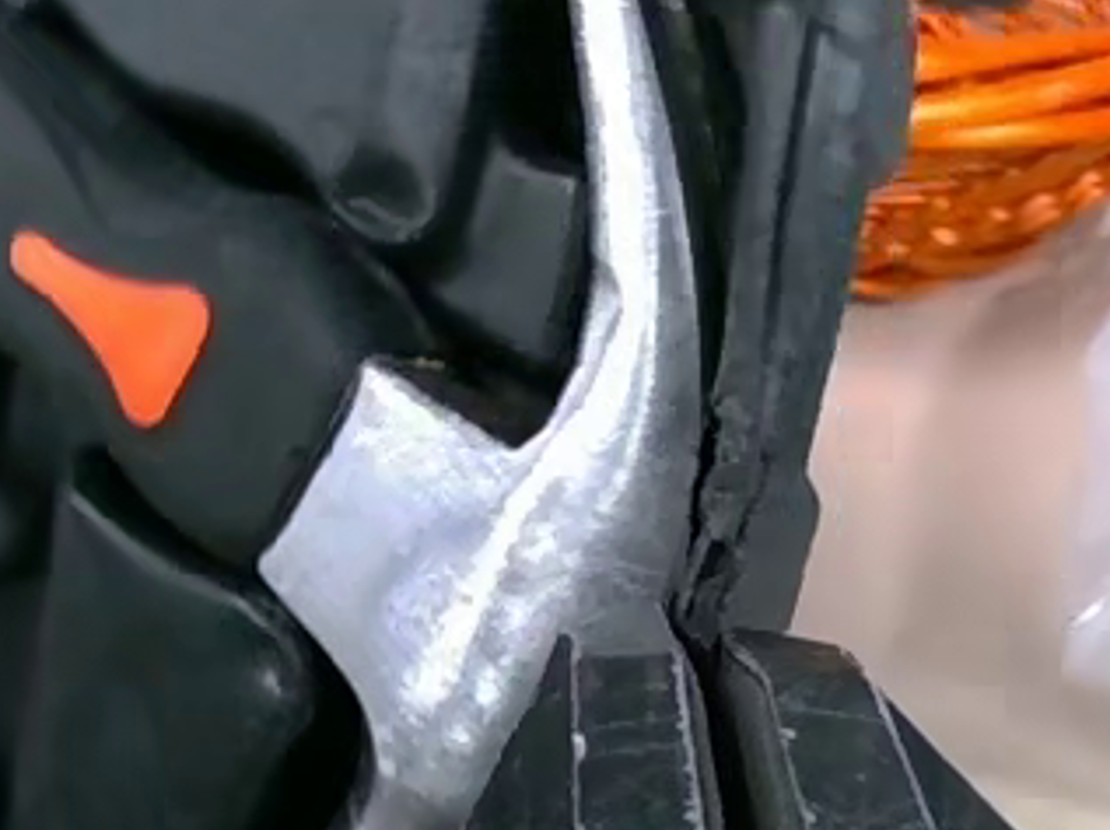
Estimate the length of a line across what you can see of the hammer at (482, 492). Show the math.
Real size ≈ 3.2 cm
Opposite edges: (340, 428), (669, 577)
Size in the image = sqrt((669 - 340)^2 + (577 - 428)^2) = 361 px
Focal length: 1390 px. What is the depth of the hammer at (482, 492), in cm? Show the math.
Depth = focal length * real size / size in the image = 1390 * 3.2 / 361 = 12.3 cm
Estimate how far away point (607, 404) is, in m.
0.115
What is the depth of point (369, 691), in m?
0.130
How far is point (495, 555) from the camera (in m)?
0.121
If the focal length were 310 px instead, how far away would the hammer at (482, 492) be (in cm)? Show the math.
Depth = focal length * real size / size in the image = 310 * 3.2 / 361 = 2.7 cm
